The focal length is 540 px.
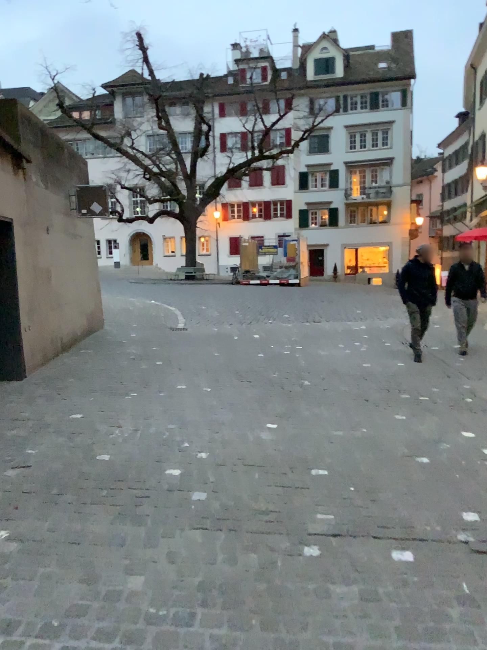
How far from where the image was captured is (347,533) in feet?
8.89

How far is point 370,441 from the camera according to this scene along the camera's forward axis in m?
4.11

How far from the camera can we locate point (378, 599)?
217 centimetres

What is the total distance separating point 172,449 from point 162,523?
1124 millimetres

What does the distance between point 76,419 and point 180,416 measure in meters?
0.89

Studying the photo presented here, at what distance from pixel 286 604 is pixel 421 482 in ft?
5.10

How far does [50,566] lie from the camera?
237cm

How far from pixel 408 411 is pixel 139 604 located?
3388 mm

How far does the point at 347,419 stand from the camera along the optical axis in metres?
4.68

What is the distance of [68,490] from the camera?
125 inches

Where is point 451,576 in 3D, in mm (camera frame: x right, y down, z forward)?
(914, 1129, 2342)

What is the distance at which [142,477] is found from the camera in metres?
3.37

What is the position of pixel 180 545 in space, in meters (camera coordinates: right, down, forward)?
(-0.30, 1.09, 2.56)

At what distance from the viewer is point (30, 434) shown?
4211mm

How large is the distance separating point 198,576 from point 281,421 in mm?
2346

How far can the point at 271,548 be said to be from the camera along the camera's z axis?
2557mm

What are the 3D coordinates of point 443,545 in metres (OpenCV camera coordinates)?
(0.98, 1.11, 2.60)
